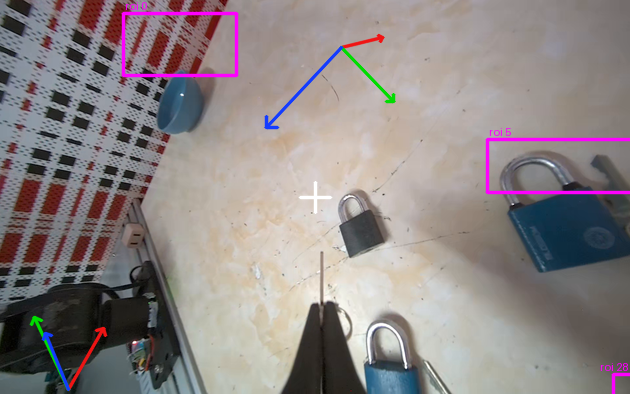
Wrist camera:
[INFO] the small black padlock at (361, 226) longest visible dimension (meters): 0.053
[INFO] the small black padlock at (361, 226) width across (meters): 0.032
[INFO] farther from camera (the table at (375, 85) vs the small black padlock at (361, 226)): table
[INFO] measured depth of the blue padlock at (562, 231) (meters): 0.117
